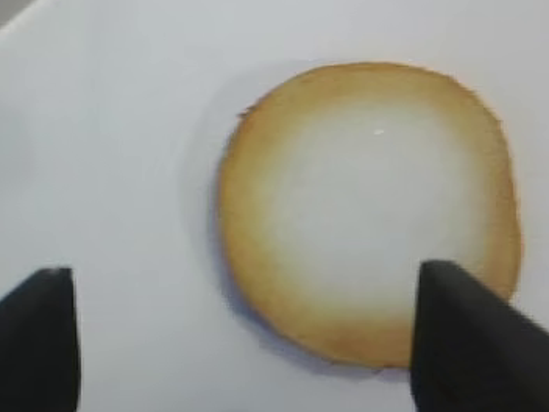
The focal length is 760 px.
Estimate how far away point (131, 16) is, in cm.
24.6
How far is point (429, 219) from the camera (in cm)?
23.3
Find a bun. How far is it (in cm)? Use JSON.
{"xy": [365, 209], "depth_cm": 23.2}
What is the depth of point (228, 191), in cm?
23.4
